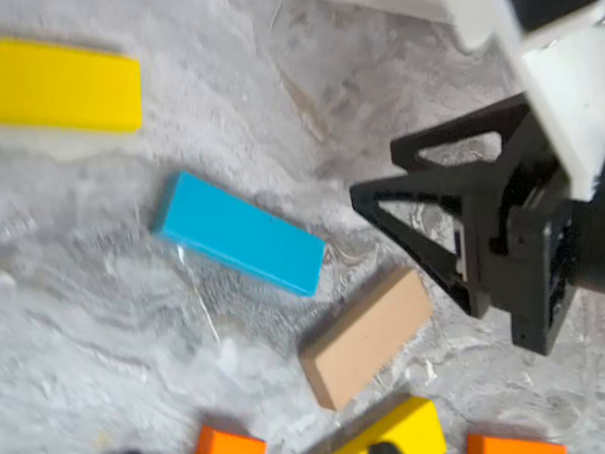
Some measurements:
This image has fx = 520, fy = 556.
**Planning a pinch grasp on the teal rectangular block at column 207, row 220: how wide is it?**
1 in

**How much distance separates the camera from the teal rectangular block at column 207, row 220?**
10 in

